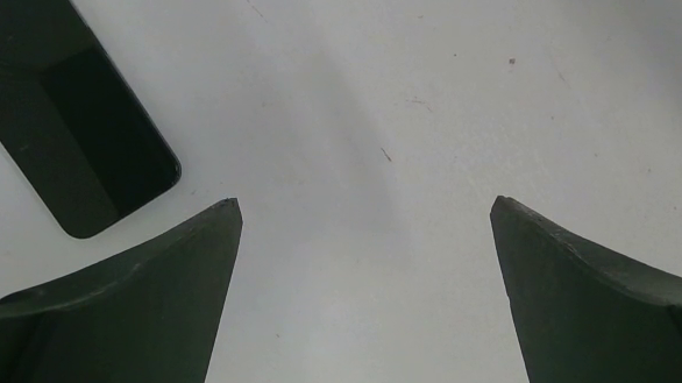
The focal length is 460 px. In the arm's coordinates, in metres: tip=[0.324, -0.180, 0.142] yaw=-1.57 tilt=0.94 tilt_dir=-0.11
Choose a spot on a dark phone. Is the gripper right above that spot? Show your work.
Dark phone: at (73, 126)
Where the gripper would land: (337, 190)
Gap right in the picture ≈ -0.147 m
Gap up in the picture ≈ 0.038 m
Picture right, in the arm's axes = (cos(yaw), sin(yaw)) = (cos(-1.57), sin(-1.57)) = (0.001, -1.000)
Picture up, in the arm's axes = (-sin(yaw), cos(yaw)) = (1.000, 0.001)
Move = gap right · picture right + gap up · picture up = -0.147 · (0.001, -1.000) + 0.038 · (1.000, 0.001) = (0.038, 0.147) m
New position = tip + move = (0.324, -0.180) + (0.038, 0.147) = (0.362, -0.033) m
Length of the move = √(0.038² + 0.147²) = 0.152 m
Lined up (within 0.02 m)? 0.152 ≥ 0.02, so no
